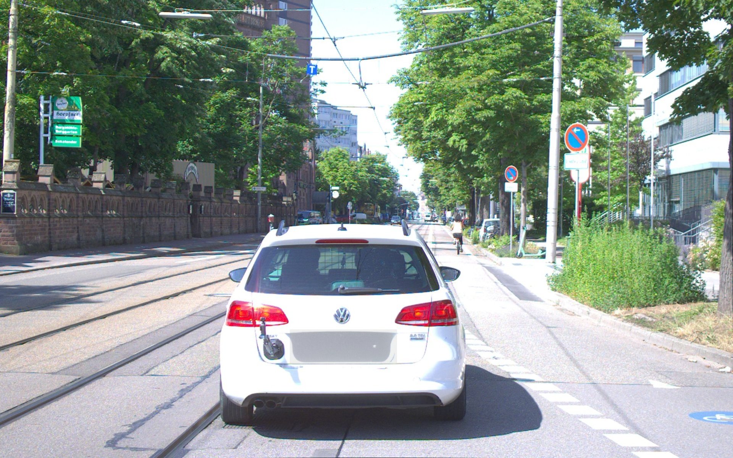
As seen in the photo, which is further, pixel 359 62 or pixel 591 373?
pixel 359 62

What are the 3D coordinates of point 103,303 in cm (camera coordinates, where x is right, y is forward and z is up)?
(-426, 2139, -128)

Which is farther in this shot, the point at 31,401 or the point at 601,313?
the point at 601,313

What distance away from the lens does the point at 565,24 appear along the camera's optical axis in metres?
48.6

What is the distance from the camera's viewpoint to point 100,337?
1572 cm

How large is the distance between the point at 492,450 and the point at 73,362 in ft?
20.0

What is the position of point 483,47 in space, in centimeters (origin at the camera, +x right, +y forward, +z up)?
(454, 4995, 672)

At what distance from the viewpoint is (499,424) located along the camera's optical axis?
9.67 metres

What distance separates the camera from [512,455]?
841 cm

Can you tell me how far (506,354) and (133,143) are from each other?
53.2 meters

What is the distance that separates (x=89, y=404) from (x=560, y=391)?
13.3ft

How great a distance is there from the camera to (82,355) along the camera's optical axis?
1395 cm

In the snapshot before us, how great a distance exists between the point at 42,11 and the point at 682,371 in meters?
35.7

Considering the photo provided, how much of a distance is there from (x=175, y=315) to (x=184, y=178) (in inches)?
1964

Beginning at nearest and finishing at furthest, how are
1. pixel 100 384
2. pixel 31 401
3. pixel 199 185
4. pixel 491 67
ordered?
pixel 31 401
pixel 100 384
pixel 491 67
pixel 199 185

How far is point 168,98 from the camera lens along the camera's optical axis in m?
65.8

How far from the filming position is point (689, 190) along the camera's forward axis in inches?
2860

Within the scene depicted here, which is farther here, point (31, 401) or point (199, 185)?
point (199, 185)

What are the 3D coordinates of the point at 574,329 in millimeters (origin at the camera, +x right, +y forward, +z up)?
(2993, 18584, -1485)

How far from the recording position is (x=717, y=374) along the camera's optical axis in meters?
13.5

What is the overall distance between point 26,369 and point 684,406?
20.1 feet

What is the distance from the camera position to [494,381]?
478 inches

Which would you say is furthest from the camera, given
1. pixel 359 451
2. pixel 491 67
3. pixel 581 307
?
pixel 491 67
